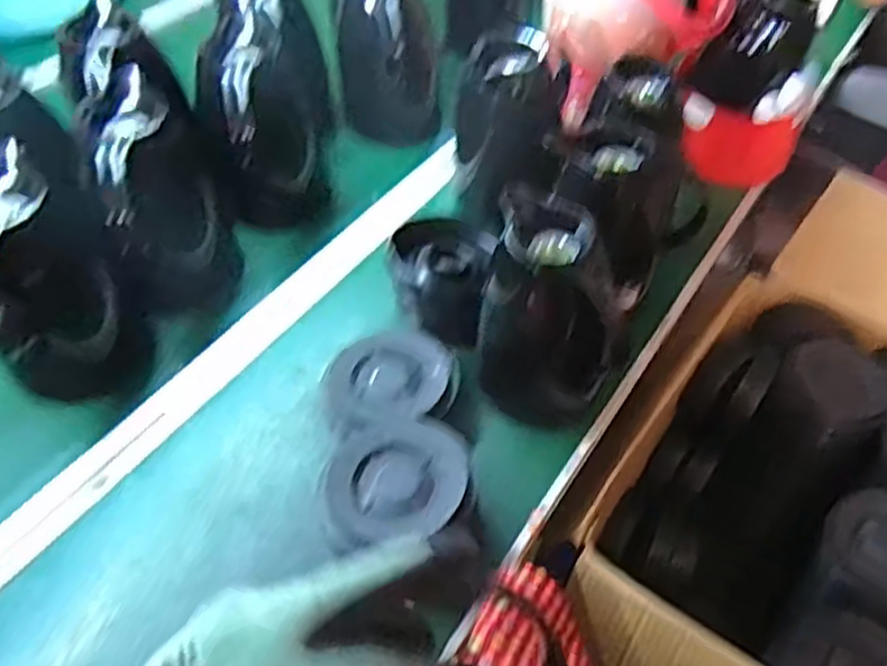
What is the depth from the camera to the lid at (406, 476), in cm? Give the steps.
Edges: (321, 485), (473, 485)
Actual size parallel to the image plane ≈ 12.1 cm
Apparent size = 473 - 321 = 152 px
Focal length ≈ 780 px
Depth = focal length · actual size / apparent size = 780 · 12.1 / 152 = 62.1 cm
